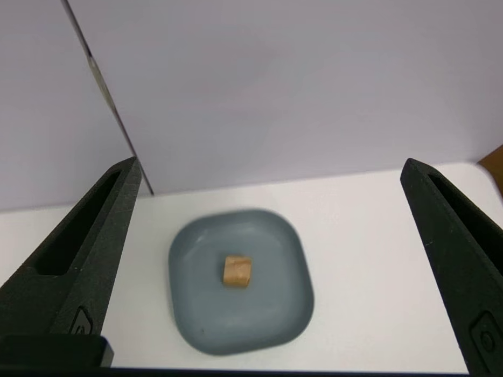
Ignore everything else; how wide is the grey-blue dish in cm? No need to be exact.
About 14 centimetres across.
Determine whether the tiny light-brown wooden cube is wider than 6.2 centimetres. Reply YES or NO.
NO
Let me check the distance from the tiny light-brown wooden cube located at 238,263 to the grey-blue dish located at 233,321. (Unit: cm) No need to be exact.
Around 6 centimetres.
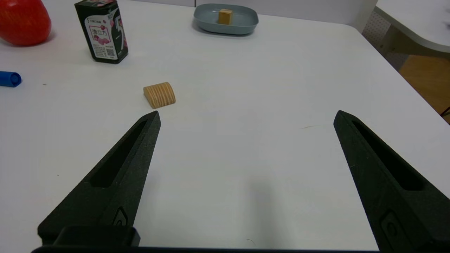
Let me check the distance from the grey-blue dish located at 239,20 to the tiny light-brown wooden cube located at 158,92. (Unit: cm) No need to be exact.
Around 33 centimetres.
